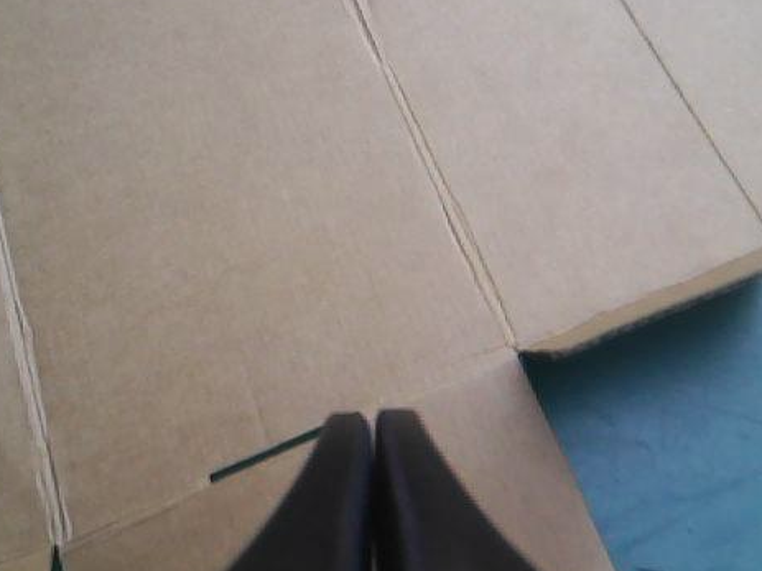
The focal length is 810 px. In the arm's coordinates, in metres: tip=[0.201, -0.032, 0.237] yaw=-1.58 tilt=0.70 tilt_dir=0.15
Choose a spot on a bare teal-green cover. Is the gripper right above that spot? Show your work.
Bare teal-green cover: pixel (734, 464)
Where the gripper would land: (442, 506)
Gap right in the picture: about 0.098 m
Gap up in the picture: about 0.011 m
Picture right, in the arm's axes = (cos(yaw), sin(yaw)) = (cos(-1.58), sin(-1.58)) = (-0.009, -1.000)
Picture up, in the arm's axes = (-sin(yaw), cos(yaw)) = (1.000, -0.009)
Move = gap right * picture right + gap up * picture up = 0.098 * (-0.009, -1.000) + 0.011 * (1.000, -0.009) = (0.010, -0.098) m
Goal = tip + move = (0.201, -0.032) + (0.010, -0.098) = (0.211, -0.130) m
Distance to move = sqrt(0.010^2 + (-0.098)^2) = 0.099 m
Lined up (within 0.02 m)? 0.099 >= 0.02, so no
